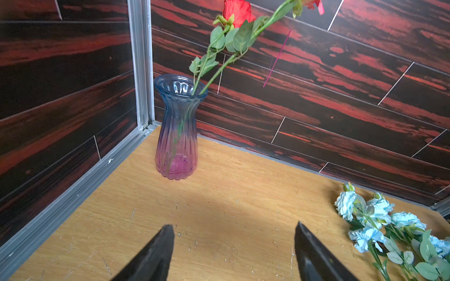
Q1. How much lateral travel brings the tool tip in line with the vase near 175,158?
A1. left: 13.0 centimetres

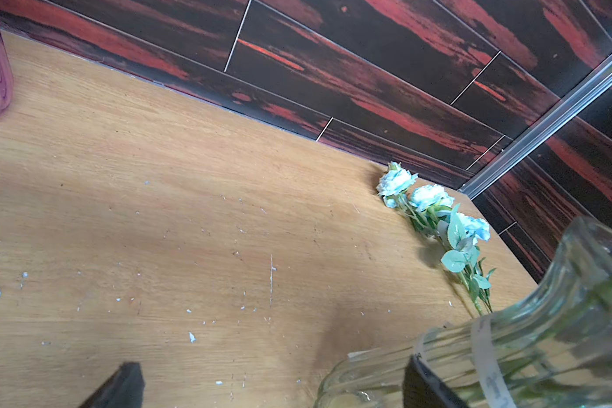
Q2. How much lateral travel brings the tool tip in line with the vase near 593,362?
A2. right: 13.0 centimetres

